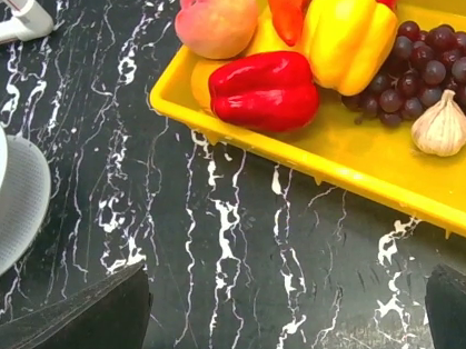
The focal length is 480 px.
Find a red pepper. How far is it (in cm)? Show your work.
Location: (263, 91)
Opposite edges: (211, 99), (316, 87)
Size in the image = sqrt((316 - 211)^2 + (99 - 87)^2) = 106 px
Physical size: about 9.0 cm
Distance = focal length * physical size / size in the image = 480 * 9.0 / 106 = 40.8 cm
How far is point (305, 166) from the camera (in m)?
0.400
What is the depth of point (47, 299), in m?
0.489
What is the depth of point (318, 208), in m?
0.450
